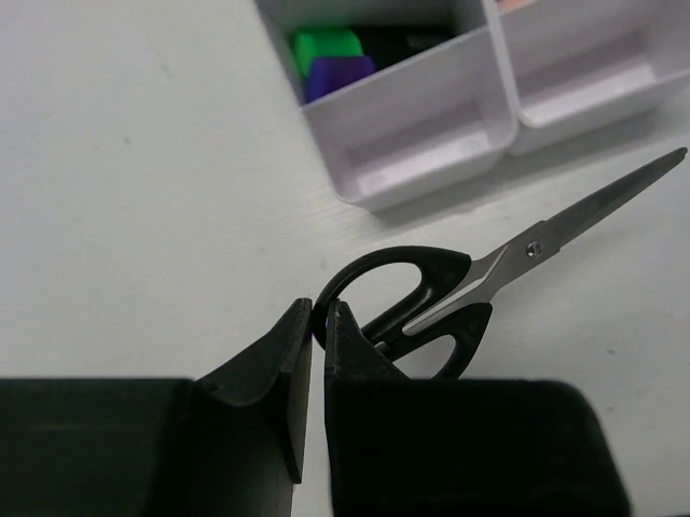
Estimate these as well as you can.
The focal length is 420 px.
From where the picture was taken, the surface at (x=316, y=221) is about 11.8 inches away.
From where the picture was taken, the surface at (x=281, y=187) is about 12.0 inches away.
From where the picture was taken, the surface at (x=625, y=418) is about 9.9 inches away.
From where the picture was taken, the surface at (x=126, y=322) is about 13.5 inches away.
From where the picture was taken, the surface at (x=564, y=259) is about 10.1 inches away.
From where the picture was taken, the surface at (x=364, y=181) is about 11.3 inches away.
